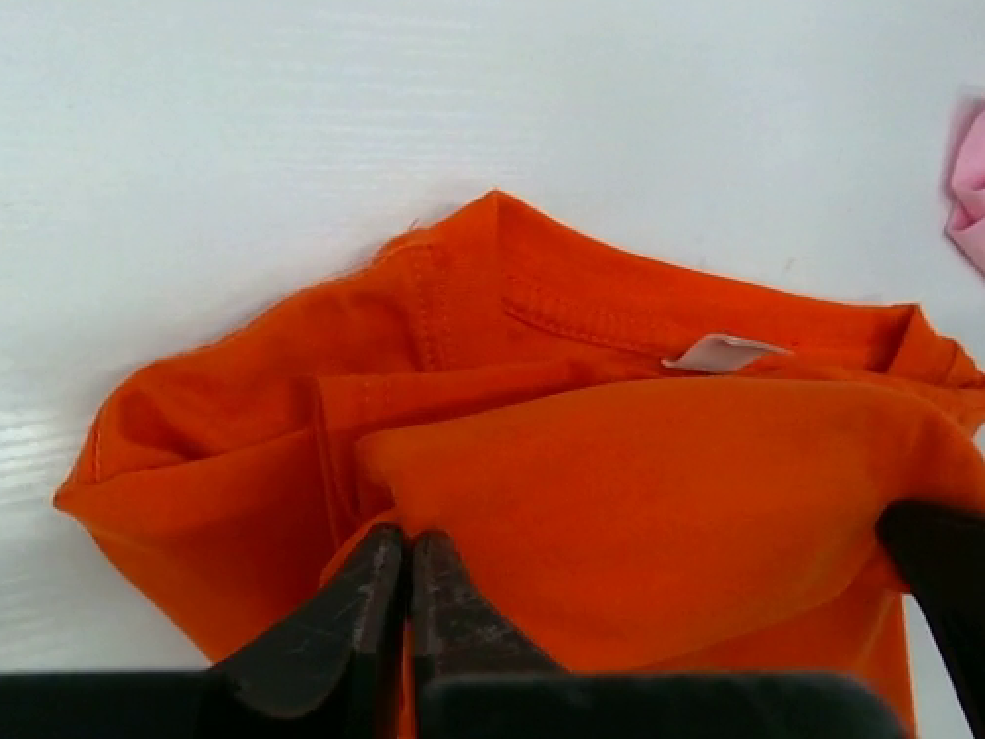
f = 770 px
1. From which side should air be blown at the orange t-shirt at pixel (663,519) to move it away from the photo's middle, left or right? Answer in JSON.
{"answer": "left"}
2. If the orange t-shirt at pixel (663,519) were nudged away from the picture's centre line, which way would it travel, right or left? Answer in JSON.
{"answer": "right"}
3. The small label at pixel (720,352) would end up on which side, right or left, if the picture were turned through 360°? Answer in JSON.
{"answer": "right"}
